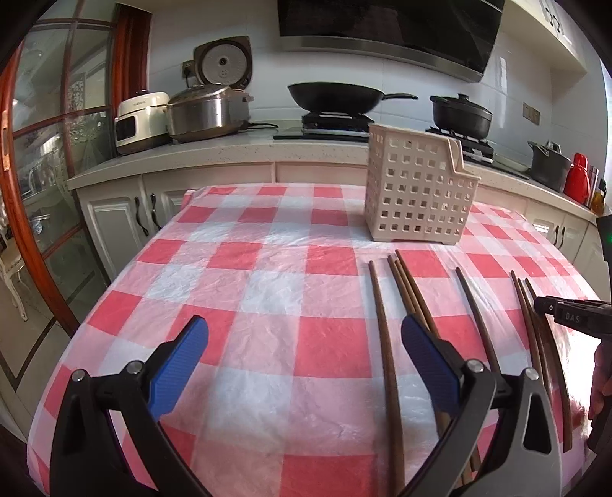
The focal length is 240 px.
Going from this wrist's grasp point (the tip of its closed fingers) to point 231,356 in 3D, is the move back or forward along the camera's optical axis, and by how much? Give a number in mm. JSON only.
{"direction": "forward", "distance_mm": 33}

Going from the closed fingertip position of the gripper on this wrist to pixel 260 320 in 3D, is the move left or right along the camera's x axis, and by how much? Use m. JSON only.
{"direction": "left", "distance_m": 0.038}

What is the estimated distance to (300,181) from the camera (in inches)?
20.22

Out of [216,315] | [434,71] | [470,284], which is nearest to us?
[216,315]

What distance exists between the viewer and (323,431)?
0.383 feet

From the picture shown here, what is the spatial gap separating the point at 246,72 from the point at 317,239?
88.9 centimetres

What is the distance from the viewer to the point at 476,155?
0.610 meters

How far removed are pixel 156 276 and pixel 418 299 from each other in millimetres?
290

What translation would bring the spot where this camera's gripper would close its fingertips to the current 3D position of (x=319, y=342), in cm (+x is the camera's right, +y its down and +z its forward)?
(1.2, 3.7, 4.7)

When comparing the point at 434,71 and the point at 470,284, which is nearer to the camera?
the point at 470,284

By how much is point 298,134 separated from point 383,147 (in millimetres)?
393

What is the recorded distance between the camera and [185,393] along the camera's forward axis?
131 millimetres

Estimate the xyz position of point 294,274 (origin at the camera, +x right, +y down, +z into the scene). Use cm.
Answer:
(-1.1, 2.4, 25.0)

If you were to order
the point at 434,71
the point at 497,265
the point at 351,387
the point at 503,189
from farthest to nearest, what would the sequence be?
1. the point at 434,71
2. the point at 503,189
3. the point at 497,265
4. the point at 351,387

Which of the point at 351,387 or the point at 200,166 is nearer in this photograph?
the point at 351,387

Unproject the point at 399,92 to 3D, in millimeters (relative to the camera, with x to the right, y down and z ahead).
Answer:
(429, -722, 830)

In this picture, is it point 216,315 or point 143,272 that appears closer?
point 216,315

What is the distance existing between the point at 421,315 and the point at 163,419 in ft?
0.745

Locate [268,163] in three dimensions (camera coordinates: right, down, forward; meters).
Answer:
(-0.081, -0.194, 0.491)

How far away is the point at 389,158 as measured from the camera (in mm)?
247

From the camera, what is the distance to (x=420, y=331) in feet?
0.305

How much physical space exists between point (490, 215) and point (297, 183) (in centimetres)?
46.9

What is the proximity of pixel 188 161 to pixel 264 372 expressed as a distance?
503 millimetres

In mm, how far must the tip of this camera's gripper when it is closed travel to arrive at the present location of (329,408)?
71

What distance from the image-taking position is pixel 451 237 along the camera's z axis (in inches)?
11.72

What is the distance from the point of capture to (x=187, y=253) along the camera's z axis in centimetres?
28.0

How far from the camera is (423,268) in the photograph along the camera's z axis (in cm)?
25.8
